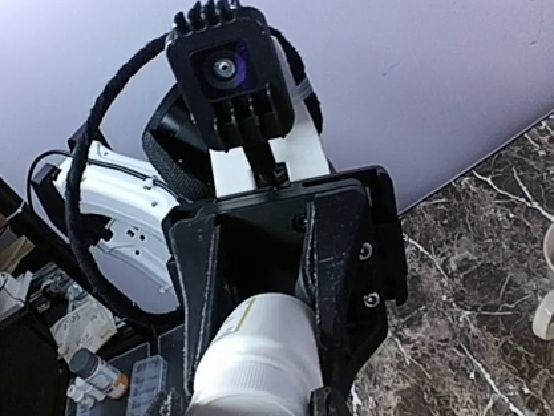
**Check: the spot at x=506, y=80 nearer than 170 centimetres to camera? True or false?**
true

**Check: the spot at x=517, y=133 nearer than 120 centimetres to camera? True or false?**
true

**Check: the spot at x=160, y=57 nearer than 30 centimetres to camera? True or false?**
false

**Check: the spot at x=355, y=185 nearer than 40 centimetres to camera? True or false?**
true

**Check: the spot at x=237, y=17 nearer than 25 centimetres to camera? True or false?**
true

